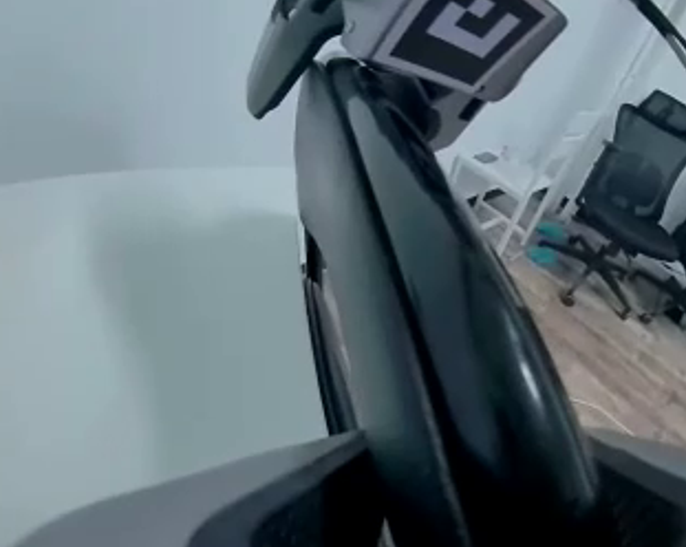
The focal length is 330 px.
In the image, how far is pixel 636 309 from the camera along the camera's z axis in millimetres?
1404

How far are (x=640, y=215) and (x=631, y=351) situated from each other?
2.758 feet

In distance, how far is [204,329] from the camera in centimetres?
30.0

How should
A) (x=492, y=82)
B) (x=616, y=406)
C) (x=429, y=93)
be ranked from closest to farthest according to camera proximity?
(x=492, y=82)
(x=429, y=93)
(x=616, y=406)

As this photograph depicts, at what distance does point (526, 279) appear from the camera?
1539 mm

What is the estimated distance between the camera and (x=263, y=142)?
3.089ft

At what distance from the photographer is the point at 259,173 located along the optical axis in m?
0.49

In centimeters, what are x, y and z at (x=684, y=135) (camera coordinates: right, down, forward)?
(185.1, -84.5, 112.8)

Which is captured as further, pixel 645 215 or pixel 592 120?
pixel 645 215

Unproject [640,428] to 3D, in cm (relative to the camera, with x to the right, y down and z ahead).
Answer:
(117.5, 68.6, 92.1)

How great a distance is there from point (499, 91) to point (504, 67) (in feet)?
0.06

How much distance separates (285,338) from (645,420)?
5.128ft

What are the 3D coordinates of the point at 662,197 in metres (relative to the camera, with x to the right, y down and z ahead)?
(1.760, -0.466, 1.266)

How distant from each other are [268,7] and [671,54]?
2.12 m

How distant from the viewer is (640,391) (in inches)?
41.10

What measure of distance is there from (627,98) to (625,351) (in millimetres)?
1591

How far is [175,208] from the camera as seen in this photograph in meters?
0.42

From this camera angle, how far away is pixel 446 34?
0.11 m

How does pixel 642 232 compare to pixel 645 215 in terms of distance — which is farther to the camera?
pixel 645 215

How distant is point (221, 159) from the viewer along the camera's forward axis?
0.90 metres

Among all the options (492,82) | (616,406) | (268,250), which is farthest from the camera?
(616,406)

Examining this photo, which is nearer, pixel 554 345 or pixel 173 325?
pixel 173 325

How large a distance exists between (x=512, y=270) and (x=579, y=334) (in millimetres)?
486
